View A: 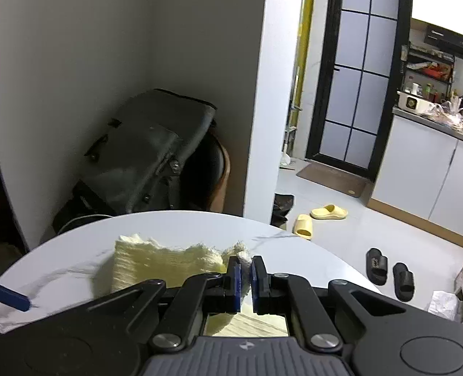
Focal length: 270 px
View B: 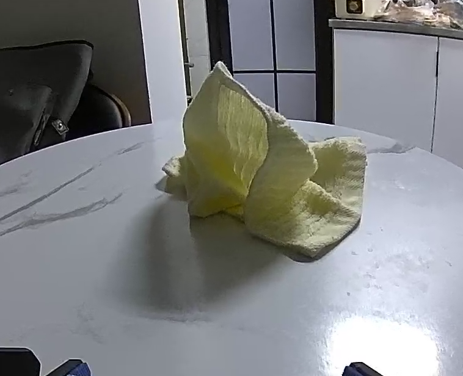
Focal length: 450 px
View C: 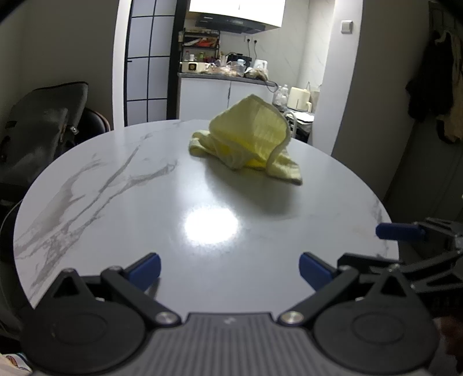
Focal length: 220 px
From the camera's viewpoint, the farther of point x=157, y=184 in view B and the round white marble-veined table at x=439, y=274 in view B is point x=157, y=184 in view B.
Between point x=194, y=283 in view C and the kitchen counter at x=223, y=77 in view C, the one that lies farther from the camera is the kitchen counter at x=223, y=77 in view C.
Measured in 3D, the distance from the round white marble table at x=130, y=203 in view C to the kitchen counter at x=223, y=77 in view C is 1.97 m.
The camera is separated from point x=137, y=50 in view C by 1.78 m.
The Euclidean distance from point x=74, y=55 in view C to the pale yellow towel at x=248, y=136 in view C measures 0.81 m.
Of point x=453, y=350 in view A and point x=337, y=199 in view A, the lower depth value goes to point x=453, y=350 in view A.
